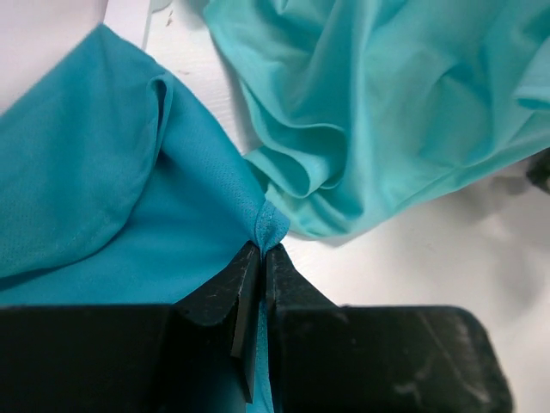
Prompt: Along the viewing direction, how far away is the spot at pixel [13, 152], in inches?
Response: 6.5 in

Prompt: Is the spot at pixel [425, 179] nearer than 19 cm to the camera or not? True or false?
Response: false

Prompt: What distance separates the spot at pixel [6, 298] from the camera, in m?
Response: 0.171 m

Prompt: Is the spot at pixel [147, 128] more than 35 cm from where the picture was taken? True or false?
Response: false

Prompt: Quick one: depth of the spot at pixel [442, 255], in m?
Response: 0.325 m

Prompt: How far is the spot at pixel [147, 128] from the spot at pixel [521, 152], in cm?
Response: 27.9 cm

